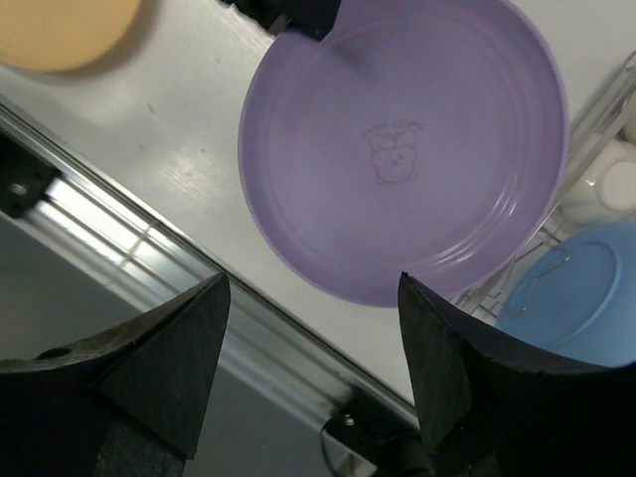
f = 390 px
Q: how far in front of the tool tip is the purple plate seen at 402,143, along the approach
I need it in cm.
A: Approximately 12.7 centimeters.
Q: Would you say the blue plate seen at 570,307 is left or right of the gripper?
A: I'd say right.
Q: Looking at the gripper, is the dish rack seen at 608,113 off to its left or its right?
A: Pretty sure it's right.
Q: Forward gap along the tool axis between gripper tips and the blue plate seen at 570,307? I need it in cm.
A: 8.0 centimeters from the fingertips.
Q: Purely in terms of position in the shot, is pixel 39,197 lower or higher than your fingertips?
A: In the shot, pixel 39,197 appears higher than the fingertips.
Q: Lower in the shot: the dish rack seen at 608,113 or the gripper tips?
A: In the shot, the gripper tips appear lower than the dish rack seen at 608,113.
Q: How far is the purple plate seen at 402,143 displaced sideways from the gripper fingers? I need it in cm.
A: Maybe 5.4 centimeters right.
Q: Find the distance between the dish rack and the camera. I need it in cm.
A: About 40.6 centimeters.
